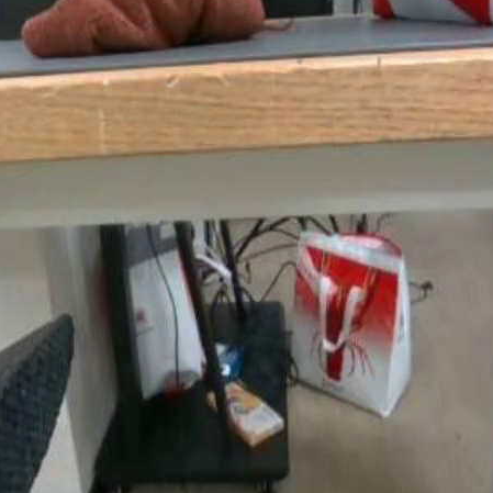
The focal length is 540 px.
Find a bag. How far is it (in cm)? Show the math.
Position in the image: (351, 339)
Opposite edges: (293, 321), (409, 326)
Apparent span = sqrt((409 - 293)^2 + (326 - 321)^2) = 116 px
Real span: about 31.3 cm
Depth = focal length * real span / apparent span = 540 * 31.3 / 116 = 145.7 cm
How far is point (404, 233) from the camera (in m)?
2.252
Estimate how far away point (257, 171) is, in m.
0.232
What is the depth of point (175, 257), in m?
1.211
